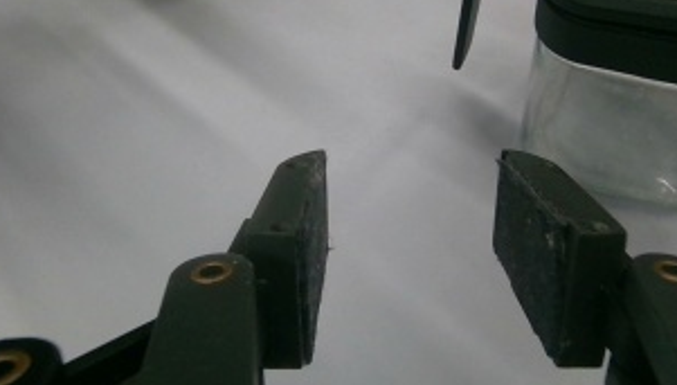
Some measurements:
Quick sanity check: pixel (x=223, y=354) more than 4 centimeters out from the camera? yes
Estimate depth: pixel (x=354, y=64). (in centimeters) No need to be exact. 24
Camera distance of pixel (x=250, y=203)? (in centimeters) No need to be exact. 21
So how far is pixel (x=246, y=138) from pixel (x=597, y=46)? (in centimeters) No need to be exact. 16
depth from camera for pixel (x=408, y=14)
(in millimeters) 249
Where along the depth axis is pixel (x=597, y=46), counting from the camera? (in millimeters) 121
